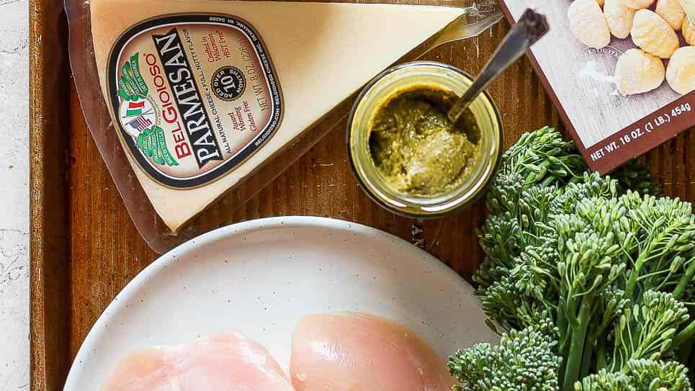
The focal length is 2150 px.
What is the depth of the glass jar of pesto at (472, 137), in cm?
84.1
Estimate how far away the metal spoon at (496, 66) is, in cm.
83.1
